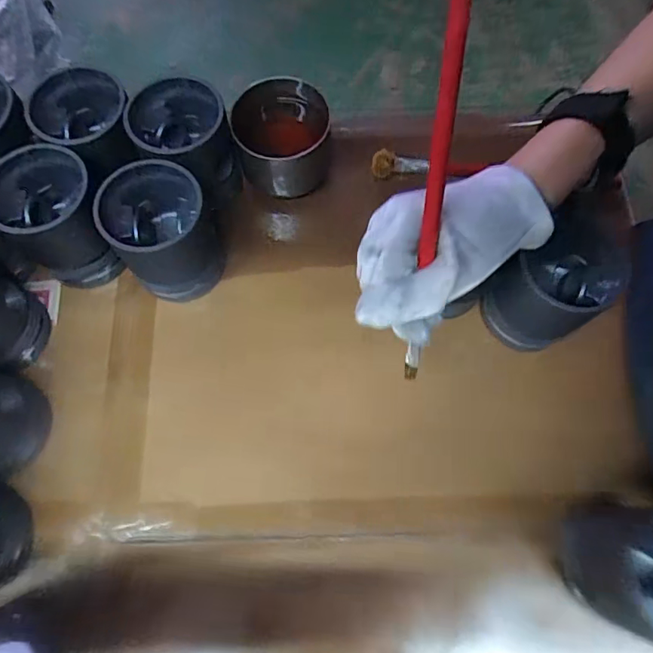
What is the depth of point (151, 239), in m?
0.42
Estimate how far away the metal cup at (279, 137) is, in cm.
55.0
